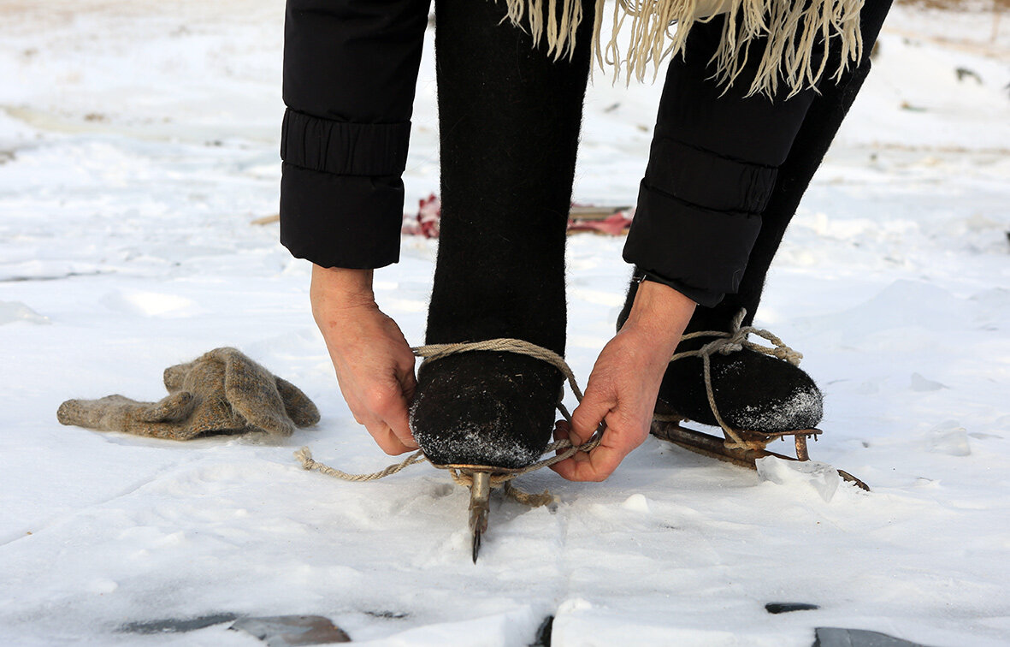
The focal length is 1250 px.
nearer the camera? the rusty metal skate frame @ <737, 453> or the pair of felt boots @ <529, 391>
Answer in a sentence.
The nearer to the camera, of the rusty metal skate frame @ <737, 453> and the pair of felt boots @ <529, 391>, is the pair of felt boots.
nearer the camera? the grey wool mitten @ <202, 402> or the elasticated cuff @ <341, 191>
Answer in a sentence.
The nearer to the camera, of the grey wool mitten @ <202, 402> and the elasticated cuff @ <341, 191>, is the elasticated cuff.
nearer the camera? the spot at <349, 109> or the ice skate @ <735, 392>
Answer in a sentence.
The nearer to the camera, of the spot at <349, 109> and the ice skate @ <735, 392>, is the spot at <349, 109>.
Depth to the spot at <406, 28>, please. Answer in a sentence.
From where the picture was taken, the spot at <406, 28> is about 91.2 cm away.
